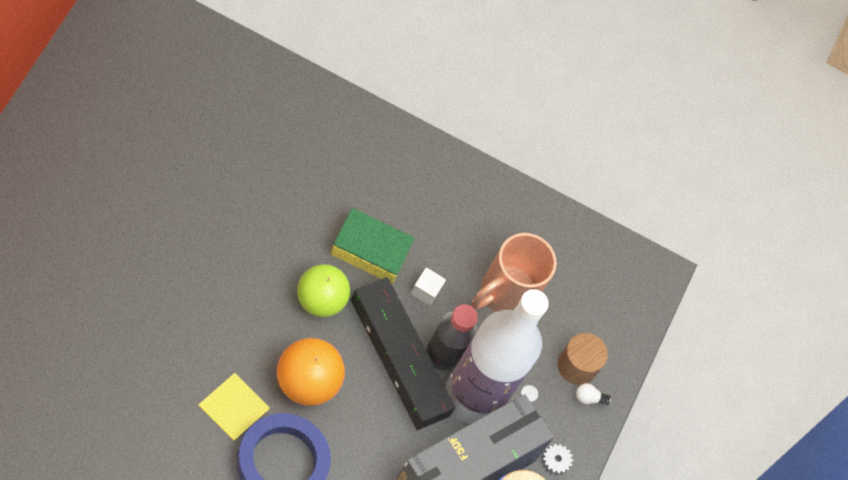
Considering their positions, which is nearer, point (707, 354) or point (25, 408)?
point (25, 408)

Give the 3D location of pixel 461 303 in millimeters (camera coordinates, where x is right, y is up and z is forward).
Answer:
(47, -80, 2732)

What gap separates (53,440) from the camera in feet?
8.371

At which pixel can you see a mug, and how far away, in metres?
(516, 272), 2.762 metres

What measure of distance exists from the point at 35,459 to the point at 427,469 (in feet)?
1.501

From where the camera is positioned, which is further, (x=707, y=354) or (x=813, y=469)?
(x=707, y=354)

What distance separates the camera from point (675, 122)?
3.945 meters

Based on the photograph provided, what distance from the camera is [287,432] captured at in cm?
261.0

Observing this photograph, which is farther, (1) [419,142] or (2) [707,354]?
(2) [707,354]

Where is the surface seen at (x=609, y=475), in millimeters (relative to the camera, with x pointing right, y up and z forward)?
(310, -393, 3634)

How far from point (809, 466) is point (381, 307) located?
0.685m

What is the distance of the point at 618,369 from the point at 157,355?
57.9cm

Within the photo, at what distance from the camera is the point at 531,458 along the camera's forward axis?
2.624 meters

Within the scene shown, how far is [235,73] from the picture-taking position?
2801mm

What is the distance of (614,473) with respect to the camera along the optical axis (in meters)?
3.637

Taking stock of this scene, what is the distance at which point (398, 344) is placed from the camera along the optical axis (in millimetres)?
2653

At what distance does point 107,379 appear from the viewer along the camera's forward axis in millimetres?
2596

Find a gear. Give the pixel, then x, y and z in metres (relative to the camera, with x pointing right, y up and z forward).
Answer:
[556, 465], at (0.162, -0.275, 2.654)

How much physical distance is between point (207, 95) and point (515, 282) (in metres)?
0.473
